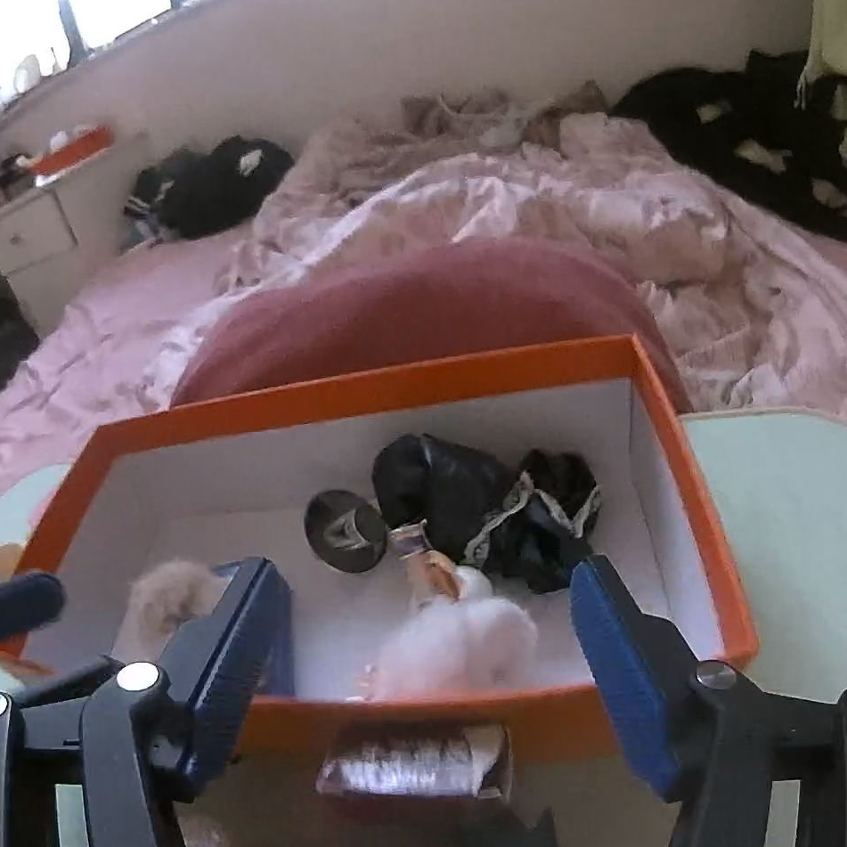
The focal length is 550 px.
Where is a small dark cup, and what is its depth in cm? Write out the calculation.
Position in the image: (346, 533)
Endpoints: (305, 511), (386, 552)
Apparent size = √((386 − 305)² + (552 − 511)²) = 91 px
Real size ≈ 3.6 cm
Depth = focal length × real size / apparent size = 550 × 3.6 / 91 = 21.8 cm
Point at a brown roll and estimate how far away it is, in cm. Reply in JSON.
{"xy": [412, 764], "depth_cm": 10.0}
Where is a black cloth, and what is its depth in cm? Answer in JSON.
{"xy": [470, 497], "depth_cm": 18.3}
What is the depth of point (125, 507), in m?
0.239
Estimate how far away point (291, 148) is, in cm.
122.8
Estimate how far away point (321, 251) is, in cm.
58.6
